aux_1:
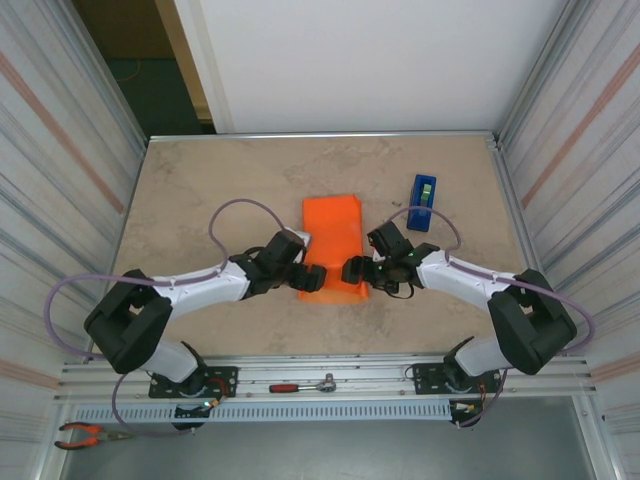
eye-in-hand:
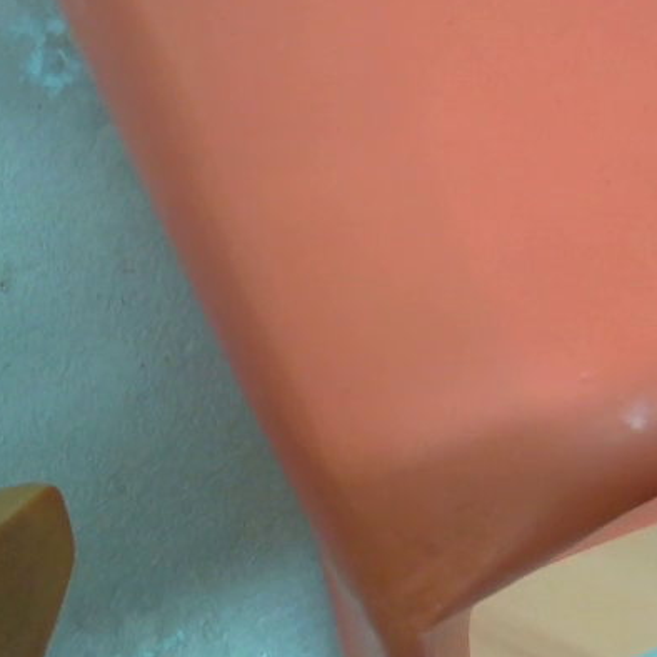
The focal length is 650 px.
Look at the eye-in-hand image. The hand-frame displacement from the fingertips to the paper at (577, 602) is 1.9 inches to the right, 2.2 inches down and 1.1 inches forward.
